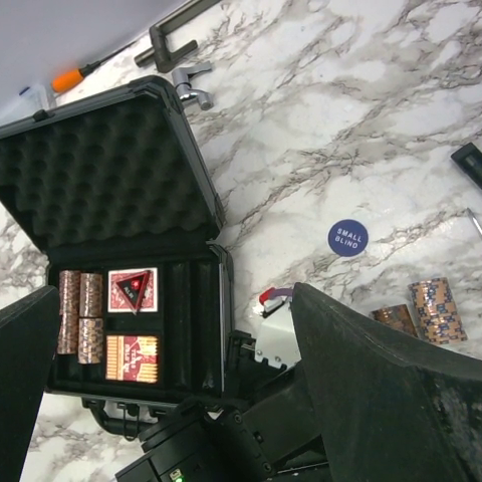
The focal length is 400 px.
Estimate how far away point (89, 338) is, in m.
0.606
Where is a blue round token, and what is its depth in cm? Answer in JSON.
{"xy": [346, 235], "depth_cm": 50.0}
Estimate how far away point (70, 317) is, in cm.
63.3
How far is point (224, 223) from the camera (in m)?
0.582
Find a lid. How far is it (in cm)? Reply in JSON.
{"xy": [105, 166], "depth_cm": 51.0}
